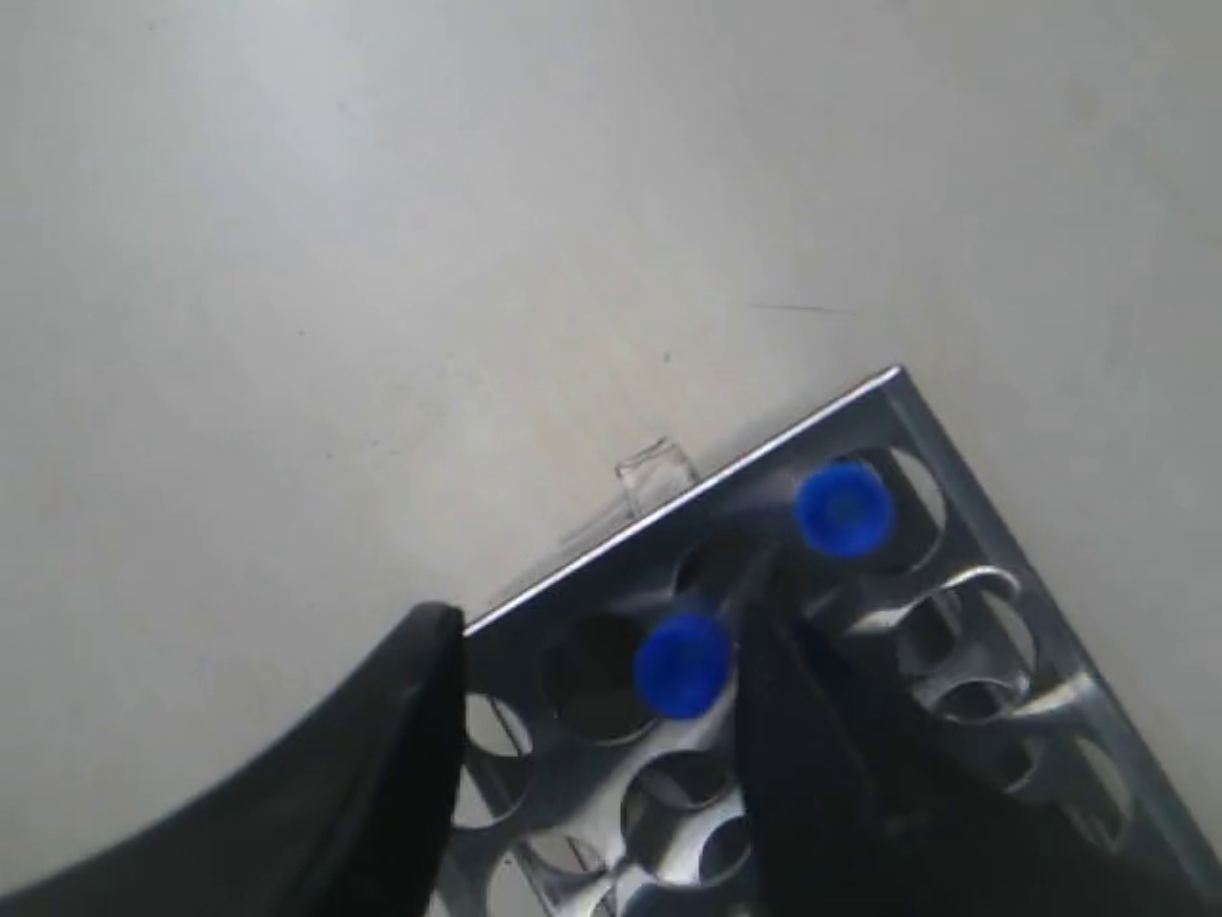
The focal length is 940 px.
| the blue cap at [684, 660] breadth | 1.4 centimeters |
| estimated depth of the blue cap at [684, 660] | 12.2 centimeters |
